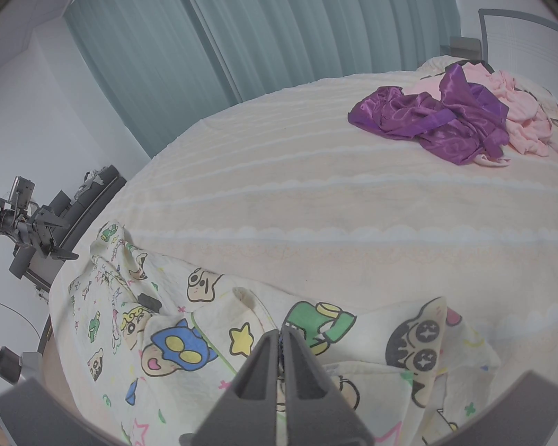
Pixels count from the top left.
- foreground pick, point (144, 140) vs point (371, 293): point (371, 293)
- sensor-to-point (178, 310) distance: 128 mm
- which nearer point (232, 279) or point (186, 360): point (186, 360)
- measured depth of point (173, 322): 103 mm
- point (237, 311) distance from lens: 104 mm
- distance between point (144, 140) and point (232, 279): 2538 mm
